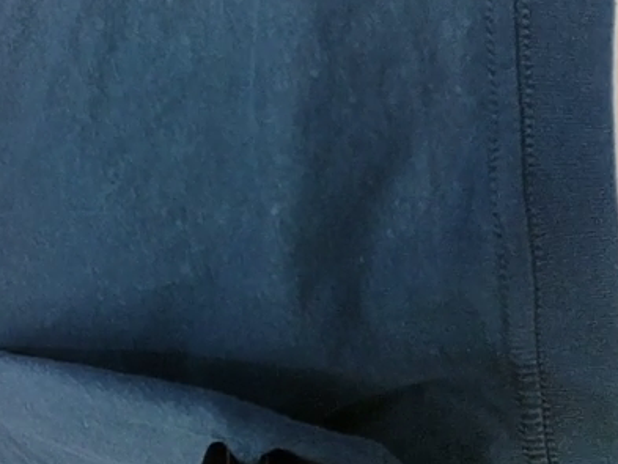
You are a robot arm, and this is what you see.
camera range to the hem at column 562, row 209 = 10.4 cm.
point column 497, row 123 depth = 10.5 cm.
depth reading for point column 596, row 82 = 9.6 cm.
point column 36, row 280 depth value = 16.5 cm.
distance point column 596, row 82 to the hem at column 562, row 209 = 2.6 cm.
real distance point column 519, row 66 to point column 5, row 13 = 14.5 cm.
